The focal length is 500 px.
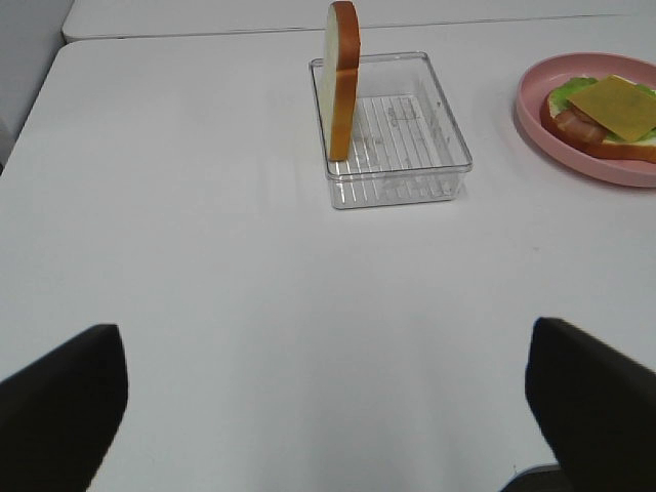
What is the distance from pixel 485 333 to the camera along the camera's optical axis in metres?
0.402

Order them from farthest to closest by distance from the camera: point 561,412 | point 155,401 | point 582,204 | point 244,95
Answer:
point 244,95
point 582,204
point 155,401
point 561,412

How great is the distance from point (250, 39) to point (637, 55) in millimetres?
505

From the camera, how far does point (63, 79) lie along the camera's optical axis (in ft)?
2.041

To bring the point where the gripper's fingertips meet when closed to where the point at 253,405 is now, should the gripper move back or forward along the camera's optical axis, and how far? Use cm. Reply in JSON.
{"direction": "forward", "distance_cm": 24.3}

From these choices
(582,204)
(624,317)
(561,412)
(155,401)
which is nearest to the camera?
(561,412)

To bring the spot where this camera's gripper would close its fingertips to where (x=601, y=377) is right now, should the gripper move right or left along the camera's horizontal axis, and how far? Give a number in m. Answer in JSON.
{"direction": "right", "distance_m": 0.050}

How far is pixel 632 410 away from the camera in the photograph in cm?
8.5

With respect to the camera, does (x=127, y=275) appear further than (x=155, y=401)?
Yes

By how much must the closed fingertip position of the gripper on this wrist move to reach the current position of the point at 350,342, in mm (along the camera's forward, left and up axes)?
(275, -19, -61)

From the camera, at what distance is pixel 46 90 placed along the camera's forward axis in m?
0.608

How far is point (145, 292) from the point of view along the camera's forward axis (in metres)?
0.426

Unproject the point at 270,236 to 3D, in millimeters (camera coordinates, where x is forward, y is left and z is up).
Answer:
(466, 51, -12)

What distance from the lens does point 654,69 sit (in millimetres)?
585

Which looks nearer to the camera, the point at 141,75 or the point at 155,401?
the point at 155,401

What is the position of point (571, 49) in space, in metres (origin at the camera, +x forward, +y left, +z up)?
(0.670, -0.322, 0.228)

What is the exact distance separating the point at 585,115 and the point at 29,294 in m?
0.547

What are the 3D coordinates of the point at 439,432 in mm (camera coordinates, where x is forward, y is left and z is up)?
(352, -78, -144)

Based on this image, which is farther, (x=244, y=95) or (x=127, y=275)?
(x=244, y=95)

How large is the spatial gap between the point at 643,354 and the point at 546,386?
1.134 ft

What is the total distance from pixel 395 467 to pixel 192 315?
0.630 feet

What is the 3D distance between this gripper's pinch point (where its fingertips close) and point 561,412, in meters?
0.052

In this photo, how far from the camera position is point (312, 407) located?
36.3 cm

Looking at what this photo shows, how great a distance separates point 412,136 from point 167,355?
0.337 m

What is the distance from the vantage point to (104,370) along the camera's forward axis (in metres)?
0.109

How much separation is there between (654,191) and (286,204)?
1.189 ft

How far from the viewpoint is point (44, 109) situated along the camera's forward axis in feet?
1.919
